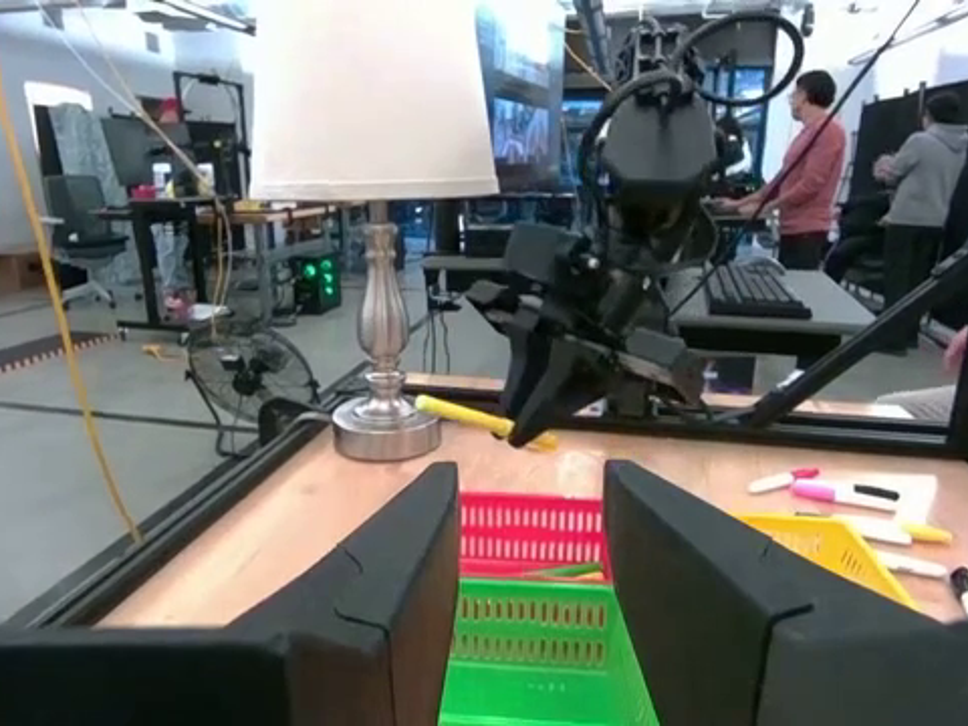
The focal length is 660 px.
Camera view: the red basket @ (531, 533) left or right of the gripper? right
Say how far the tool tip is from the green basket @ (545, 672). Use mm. 348 millimetres
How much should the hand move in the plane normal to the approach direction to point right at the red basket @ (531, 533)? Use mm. 44 millimetres right, 253 millimetres down
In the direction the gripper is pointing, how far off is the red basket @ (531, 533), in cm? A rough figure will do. 36 centimetres
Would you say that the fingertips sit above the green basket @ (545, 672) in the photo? yes
